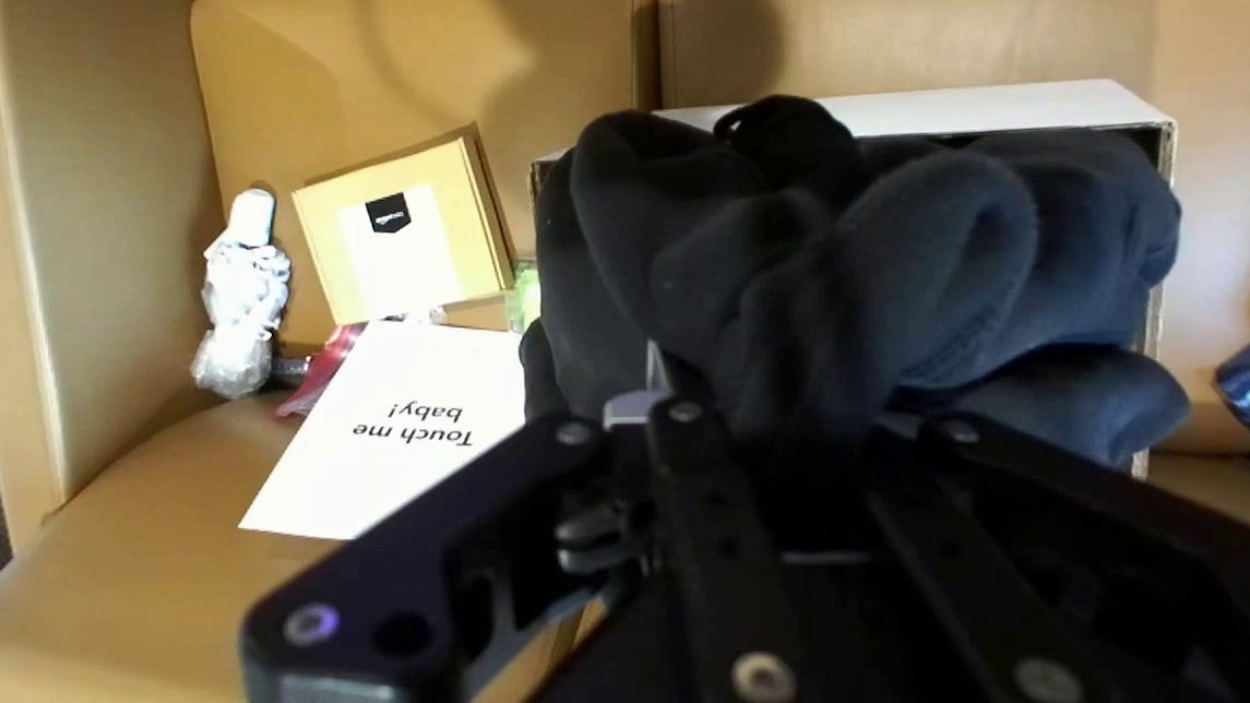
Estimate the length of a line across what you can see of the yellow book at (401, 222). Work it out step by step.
True size: about 16.5 cm
Edges: (382, 162), (430, 307)
Size in pixels = sqrt((430 - 382)^2 + (307 - 162)^2) = 153 px
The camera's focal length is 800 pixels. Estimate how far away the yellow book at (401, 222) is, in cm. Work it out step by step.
Depth = focal length * true size / size in pixels = 800 * 16.5 / 153 = 86.3 cm
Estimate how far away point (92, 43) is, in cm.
84.3
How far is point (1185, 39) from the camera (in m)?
0.649
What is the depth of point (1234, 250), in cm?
67.7
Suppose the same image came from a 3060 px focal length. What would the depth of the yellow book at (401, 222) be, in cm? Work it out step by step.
Depth = focal length * true size / size in pixels = 3060 * 16.5 / 153 = 330.0 cm
